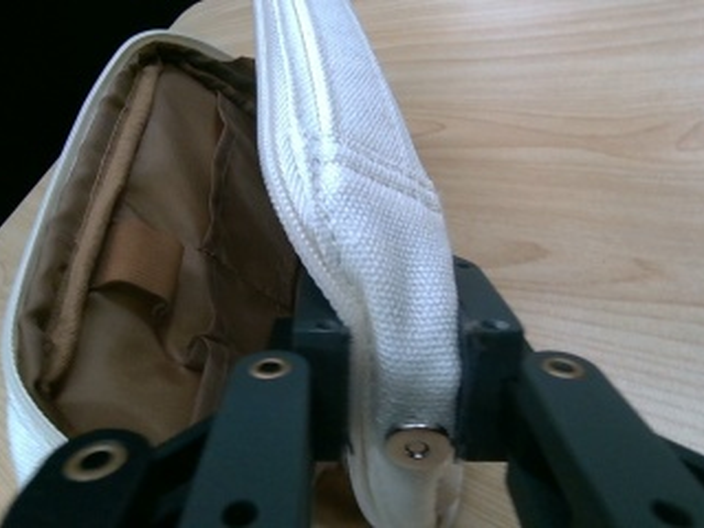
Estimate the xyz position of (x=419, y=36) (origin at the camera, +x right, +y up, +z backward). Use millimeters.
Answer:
(41, 139, -290)

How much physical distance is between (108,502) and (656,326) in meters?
0.152

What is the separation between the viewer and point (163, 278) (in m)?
0.131

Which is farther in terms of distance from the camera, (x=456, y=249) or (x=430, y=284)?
(x=456, y=249)

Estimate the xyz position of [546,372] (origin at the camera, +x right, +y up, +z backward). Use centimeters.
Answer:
(2.9, -1.6, -7.0)

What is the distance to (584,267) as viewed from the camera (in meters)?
0.166

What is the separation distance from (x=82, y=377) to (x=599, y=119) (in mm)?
203

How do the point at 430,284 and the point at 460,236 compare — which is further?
the point at 460,236

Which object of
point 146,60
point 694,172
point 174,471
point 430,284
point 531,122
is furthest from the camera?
point 531,122

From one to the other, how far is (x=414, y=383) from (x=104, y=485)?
47 mm

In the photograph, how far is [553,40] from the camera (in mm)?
235

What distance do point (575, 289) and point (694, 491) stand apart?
12.3cm

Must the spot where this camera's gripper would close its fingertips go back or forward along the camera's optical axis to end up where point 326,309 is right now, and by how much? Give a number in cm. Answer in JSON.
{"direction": "back", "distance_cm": 3.0}

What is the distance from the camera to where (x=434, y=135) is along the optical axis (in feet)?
0.777

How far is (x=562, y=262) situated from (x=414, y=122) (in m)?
0.116

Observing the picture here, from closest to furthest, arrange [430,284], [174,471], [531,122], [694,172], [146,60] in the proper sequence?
[174,471] → [430,284] → [694,172] → [146,60] → [531,122]

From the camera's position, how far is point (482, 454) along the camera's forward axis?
3.11 inches

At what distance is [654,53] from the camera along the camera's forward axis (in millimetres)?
201

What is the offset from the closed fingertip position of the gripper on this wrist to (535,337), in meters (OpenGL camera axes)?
(0.054, -0.018, -0.049)

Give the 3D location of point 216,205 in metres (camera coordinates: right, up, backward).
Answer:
(-0.048, 0.021, -0.170)

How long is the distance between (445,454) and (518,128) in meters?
0.173

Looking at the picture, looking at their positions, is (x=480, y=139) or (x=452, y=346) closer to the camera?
(x=452, y=346)

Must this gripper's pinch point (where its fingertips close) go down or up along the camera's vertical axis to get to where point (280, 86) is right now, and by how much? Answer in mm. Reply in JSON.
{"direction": "up", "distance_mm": 39}

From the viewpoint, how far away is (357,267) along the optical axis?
0.259ft

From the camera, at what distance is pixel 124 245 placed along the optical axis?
12.7cm

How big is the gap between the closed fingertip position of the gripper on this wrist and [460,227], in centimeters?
9.7

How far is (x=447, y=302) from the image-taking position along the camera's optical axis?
8.3 cm
